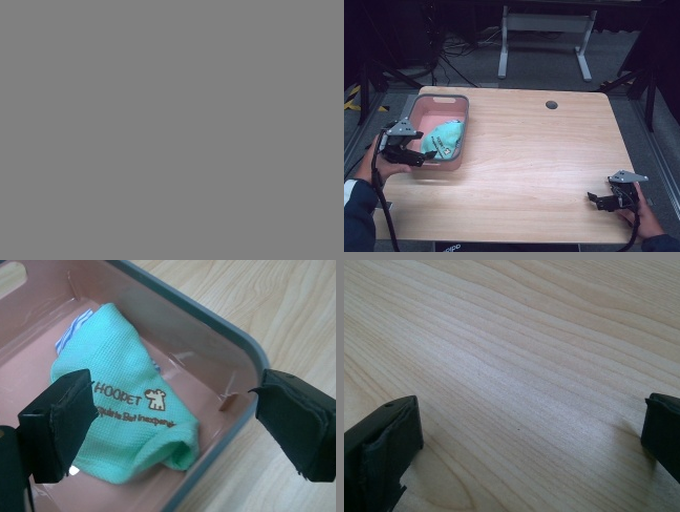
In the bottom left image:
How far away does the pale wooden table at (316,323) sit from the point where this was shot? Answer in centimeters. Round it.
Approximately 27 centimeters.
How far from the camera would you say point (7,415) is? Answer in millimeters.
Approximately 231 millimeters.
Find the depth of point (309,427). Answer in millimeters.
Approximately 74 millimeters.
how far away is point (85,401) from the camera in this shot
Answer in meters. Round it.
Approximately 0.09 meters.
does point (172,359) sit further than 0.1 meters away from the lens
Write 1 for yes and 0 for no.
1
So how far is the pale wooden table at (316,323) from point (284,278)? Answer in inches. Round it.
Approximately 3 inches.
